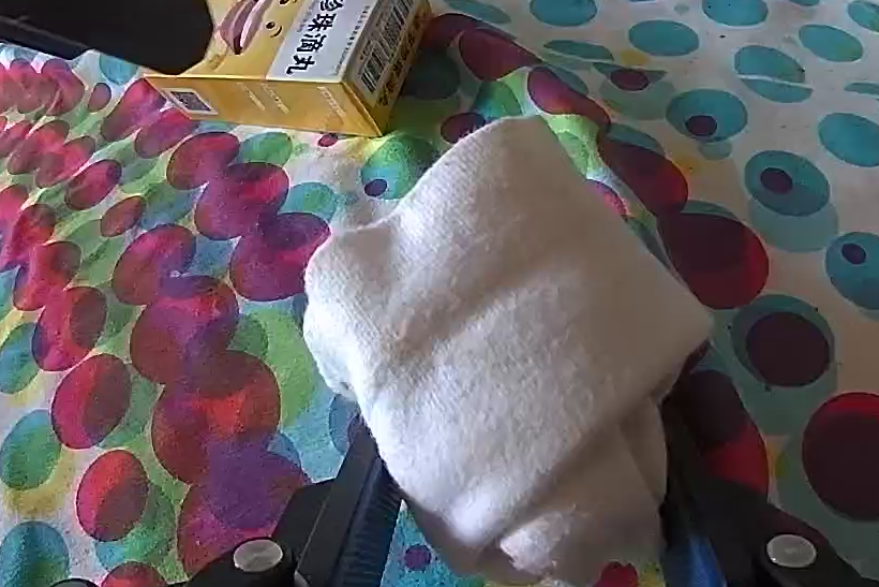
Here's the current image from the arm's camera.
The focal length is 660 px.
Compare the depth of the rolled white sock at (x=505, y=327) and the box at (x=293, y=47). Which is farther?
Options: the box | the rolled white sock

the box

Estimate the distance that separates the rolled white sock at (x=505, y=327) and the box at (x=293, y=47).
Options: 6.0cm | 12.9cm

12.9cm

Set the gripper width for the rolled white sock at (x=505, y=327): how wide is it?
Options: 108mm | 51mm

51mm

